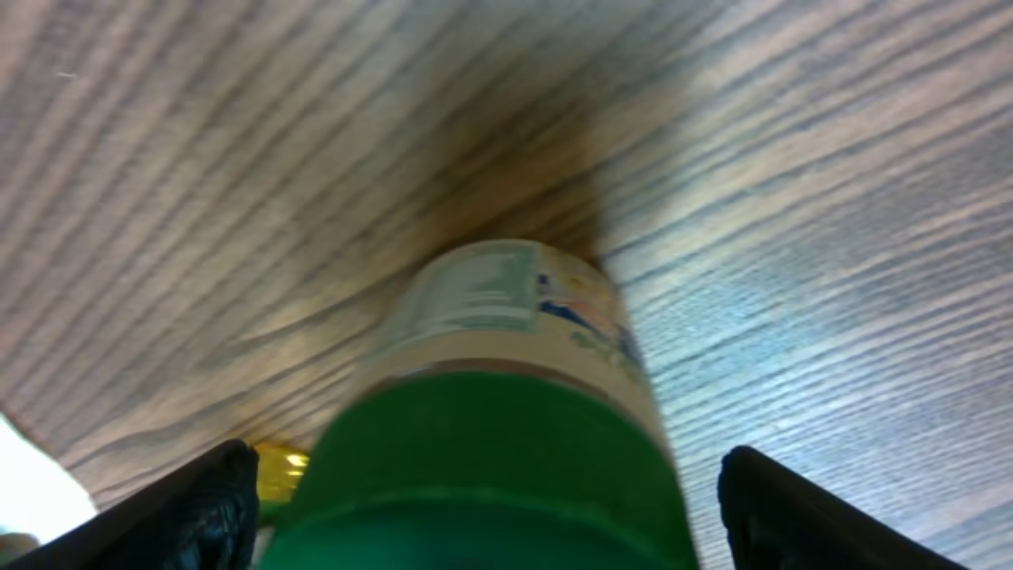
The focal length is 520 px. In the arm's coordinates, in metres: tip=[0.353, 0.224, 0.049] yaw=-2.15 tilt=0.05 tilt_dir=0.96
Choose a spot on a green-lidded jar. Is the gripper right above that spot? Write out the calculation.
Green-lidded jar: pixel (491, 466)
Spot straight below the gripper: (512, 326)
Gap right in the image: about 0.000 m
Gap up in the image: about 0.027 m (as if seen from straight overhead; perspective puts the point's pixel below the landing spot)
Image right, in the arm's axes = (cos(yaw), sin(yaw)) = (cos(-2.15), sin(-2.15)) = (-0.547, -0.837)
Image up, in the arm's axes = (-sin(yaw), cos(yaw)) = (0.837, -0.547)
Move = gap right * image right + gap up * image up = 0.000 * (-0.547, -0.837) + 0.027 * (0.837, -0.547) = (0.023, -0.015) m
New position = tip + move = (0.353, 0.224) + (0.023, -0.015) = (0.376, 0.209) m
Length of the move = sqrt(0.023^2 + (-0.015)^2) = 0.027 m
Lined up (within 0.02 m)? 0.027 >= 0.02, so no
